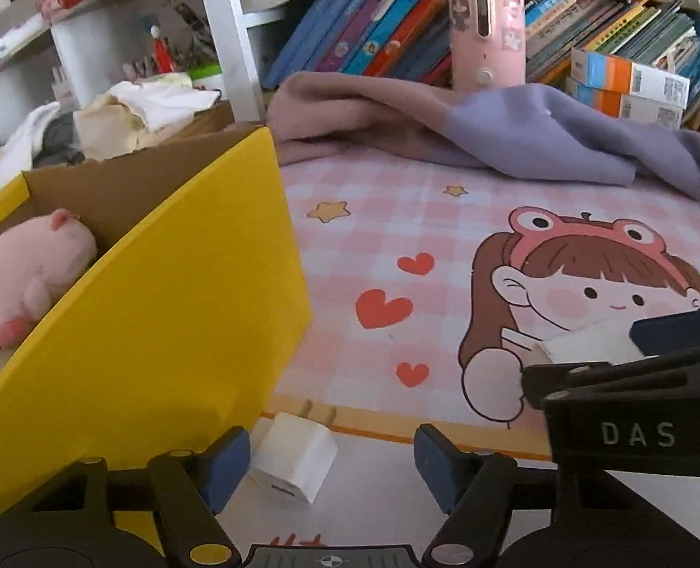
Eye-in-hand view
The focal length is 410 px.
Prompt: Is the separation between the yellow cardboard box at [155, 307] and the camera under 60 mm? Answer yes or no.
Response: no

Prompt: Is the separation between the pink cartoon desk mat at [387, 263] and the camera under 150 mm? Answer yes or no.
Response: no

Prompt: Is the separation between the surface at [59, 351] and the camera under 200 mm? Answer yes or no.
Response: yes

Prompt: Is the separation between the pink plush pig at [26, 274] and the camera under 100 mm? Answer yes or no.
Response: no

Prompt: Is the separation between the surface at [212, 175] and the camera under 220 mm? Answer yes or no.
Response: yes

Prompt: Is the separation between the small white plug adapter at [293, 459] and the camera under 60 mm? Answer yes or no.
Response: no

